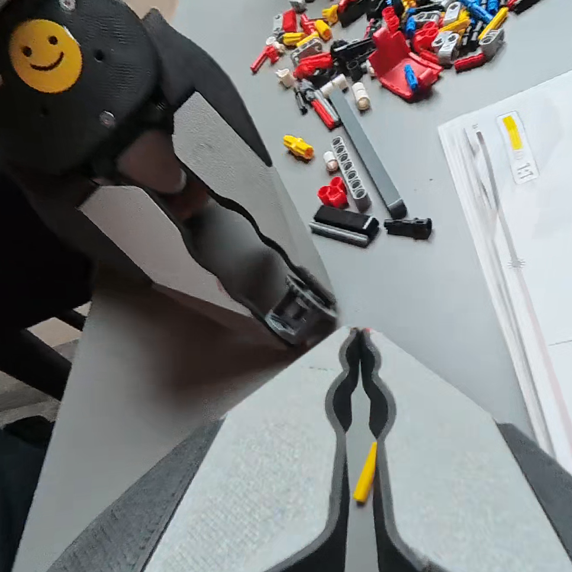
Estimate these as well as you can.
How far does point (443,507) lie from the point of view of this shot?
0.068 metres.
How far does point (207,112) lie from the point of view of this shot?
0.221 metres.
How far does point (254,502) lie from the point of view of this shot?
0.074 metres.
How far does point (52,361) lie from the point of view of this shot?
0.541 metres.
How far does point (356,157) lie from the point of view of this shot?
0.282 metres.
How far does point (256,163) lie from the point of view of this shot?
0.220 metres.
